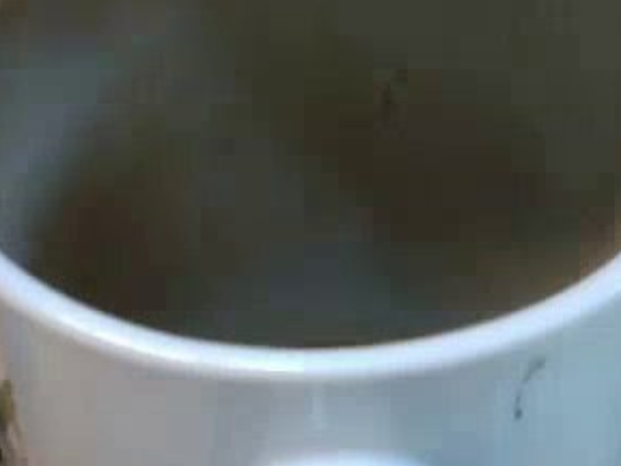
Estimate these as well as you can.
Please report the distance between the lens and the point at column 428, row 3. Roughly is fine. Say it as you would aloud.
Seventeen centimetres.
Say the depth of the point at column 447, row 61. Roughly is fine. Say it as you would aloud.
Seventeen centimetres.
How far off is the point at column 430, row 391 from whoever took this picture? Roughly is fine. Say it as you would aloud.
Eleven centimetres.
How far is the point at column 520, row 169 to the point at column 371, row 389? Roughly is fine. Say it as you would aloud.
Seven centimetres.
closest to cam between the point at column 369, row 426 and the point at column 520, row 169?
The point at column 369, row 426.
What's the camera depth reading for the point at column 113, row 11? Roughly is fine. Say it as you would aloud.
Sixteen centimetres.
